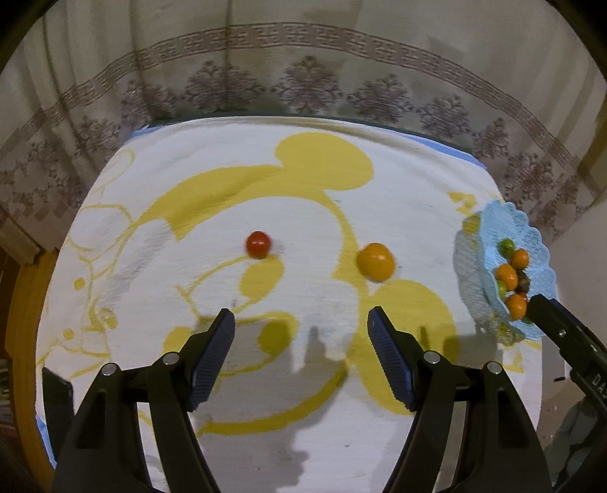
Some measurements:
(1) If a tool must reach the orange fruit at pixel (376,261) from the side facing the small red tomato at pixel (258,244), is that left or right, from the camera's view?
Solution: left
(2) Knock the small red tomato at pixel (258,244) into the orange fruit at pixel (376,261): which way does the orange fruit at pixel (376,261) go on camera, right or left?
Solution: right
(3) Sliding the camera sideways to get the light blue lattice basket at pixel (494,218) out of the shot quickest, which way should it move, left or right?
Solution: left
